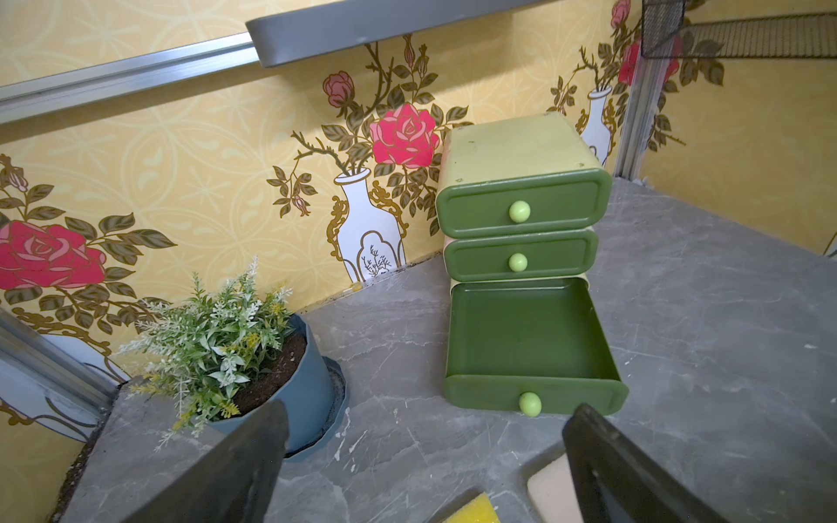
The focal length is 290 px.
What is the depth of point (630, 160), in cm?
72.4
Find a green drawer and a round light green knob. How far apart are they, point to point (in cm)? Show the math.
Green drawer: pixel (559, 253), depth ~ 36.2 cm
Round light green knob: pixel (518, 211), depth ~ 33.6 cm
Offset in the image plane ~ 7.4 cm
Depth offset = 36.2 - 33.6 = 2.6 cm
Distance = sqrt(offset in the image plane**2 + depth offset**2) = sqrt(7.4**2 + 2.6**2) = 7.8 cm
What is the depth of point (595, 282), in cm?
49.1
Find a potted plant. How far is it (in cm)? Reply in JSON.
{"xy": [236, 351], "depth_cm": 28.6}
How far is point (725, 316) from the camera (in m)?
0.403
